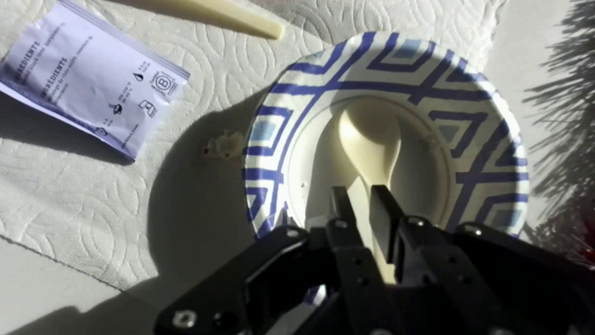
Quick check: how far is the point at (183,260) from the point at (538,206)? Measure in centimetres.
21.8 cm
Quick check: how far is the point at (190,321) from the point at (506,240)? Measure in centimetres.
10.2 cm
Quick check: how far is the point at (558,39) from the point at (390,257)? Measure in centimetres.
19.9 cm
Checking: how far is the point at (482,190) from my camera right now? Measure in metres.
0.187 m
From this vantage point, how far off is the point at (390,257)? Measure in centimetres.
14.1 cm
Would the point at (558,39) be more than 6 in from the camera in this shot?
yes
